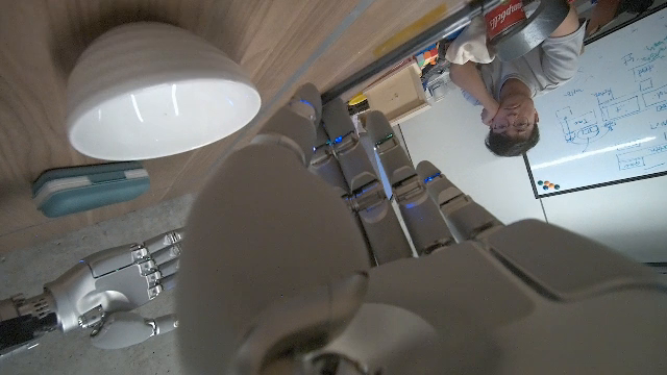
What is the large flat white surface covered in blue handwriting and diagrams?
A whiteboard
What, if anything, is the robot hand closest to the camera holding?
It doesn't appear to be holding anything.
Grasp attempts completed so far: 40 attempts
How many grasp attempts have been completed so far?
40 attempts
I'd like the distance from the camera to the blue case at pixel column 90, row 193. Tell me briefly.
Its depth is about 0.33 m.
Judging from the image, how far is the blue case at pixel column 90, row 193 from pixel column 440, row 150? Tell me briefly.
It comes to 2.28 m.
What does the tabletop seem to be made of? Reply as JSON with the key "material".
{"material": "wood"}
